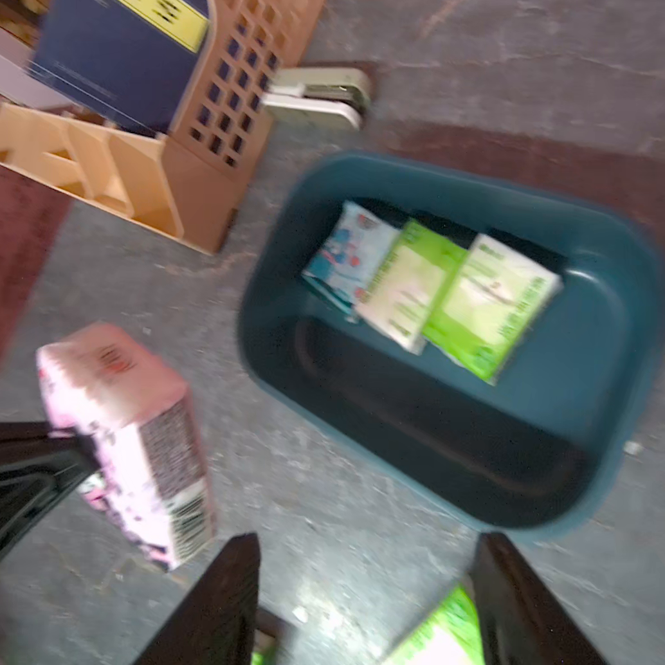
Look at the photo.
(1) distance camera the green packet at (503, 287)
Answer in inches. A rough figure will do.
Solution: 10
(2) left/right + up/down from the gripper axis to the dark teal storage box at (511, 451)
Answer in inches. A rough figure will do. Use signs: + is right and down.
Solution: (4, 4)
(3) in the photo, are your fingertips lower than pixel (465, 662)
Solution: no
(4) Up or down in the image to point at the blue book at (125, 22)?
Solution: up
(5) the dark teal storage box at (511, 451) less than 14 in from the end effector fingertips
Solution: yes
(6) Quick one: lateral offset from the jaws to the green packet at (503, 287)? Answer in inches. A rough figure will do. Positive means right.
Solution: 3
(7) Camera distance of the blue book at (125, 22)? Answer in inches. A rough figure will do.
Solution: 15
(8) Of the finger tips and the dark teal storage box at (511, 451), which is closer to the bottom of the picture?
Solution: the finger tips
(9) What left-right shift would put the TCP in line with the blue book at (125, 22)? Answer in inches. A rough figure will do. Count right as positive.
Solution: -8
